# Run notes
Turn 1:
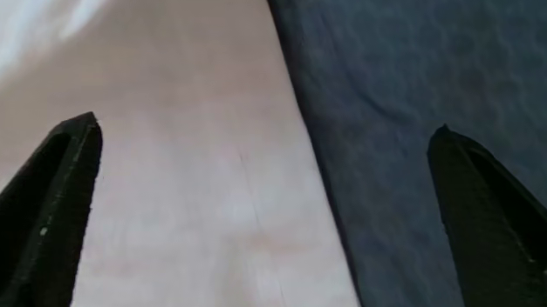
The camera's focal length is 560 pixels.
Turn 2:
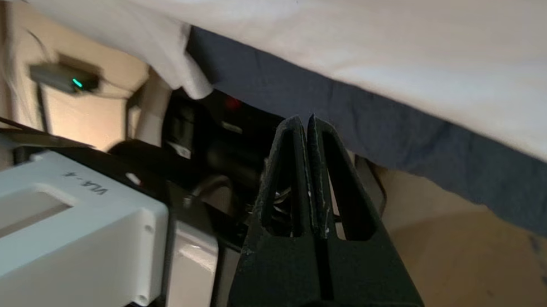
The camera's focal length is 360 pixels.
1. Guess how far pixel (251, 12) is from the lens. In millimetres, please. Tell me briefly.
Somewhere near 220 mm.
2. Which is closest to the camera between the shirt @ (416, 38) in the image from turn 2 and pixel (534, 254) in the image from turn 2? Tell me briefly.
The shirt @ (416, 38) in the image from turn 2 is closest.
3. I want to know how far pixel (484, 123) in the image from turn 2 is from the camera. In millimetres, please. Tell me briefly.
Somewhere near 184 mm.
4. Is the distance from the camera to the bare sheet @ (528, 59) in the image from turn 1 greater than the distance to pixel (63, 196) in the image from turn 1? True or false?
true
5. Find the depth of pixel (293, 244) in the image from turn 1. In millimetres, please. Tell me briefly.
Close to 159 mm.
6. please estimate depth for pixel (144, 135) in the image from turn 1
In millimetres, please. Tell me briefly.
About 162 mm from the camera.
